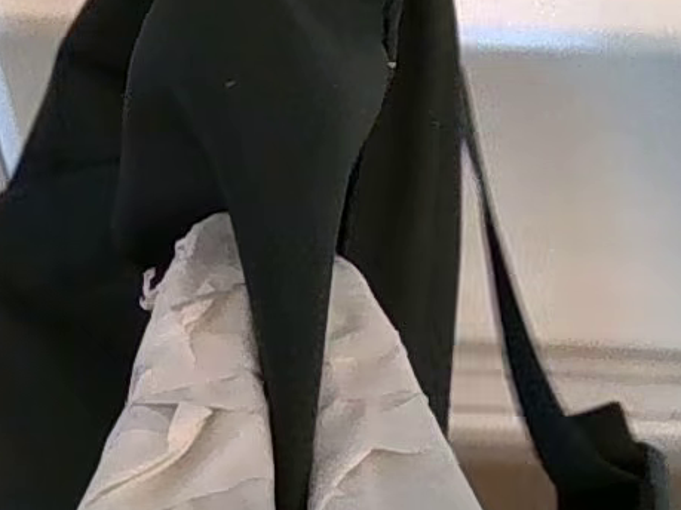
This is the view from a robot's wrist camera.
the spot at (x=534, y=157) depth ... 117 cm
far object the spot at (x=12, y=122) vs the spot at (x=560, y=240) ... the spot at (x=560, y=240)
3D distance between the spot at (x=635, y=153) and the spot at (x=585, y=393) ... 32 cm
